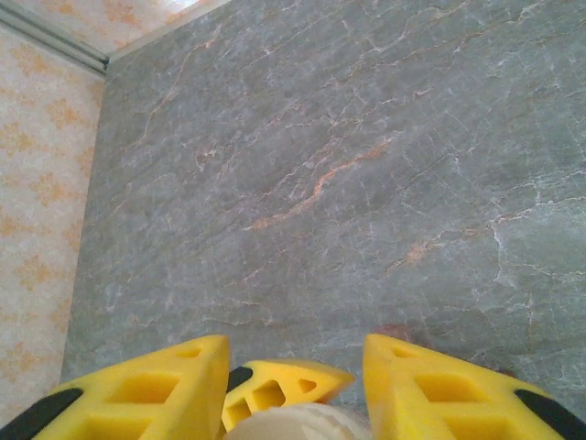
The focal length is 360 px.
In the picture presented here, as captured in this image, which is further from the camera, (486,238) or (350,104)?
(350,104)

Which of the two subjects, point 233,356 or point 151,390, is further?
point 233,356

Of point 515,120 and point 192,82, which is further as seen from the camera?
point 192,82

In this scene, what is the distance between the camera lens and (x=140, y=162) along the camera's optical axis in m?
0.529

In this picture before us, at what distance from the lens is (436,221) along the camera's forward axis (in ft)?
0.943

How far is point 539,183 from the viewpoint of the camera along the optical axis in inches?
9.96

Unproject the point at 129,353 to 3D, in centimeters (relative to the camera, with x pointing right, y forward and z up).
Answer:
(-22.0, 46.7, -17.9)

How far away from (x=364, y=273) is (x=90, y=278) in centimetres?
45.0

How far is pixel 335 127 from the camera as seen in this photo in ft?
1.163

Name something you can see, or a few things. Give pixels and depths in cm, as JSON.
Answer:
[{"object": "cap", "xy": [293, 427], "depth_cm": 7.9}]

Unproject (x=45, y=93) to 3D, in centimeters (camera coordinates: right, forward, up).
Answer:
(-44.0, 62.0, 21.5)

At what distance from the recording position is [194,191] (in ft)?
1.484

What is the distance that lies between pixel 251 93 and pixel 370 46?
5.92 inches

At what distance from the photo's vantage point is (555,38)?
0.263m

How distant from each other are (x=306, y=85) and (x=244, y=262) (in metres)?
0.202

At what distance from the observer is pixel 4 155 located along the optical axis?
0.566 metres

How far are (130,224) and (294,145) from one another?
0.948 feet

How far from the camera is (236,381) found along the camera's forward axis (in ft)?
0.438
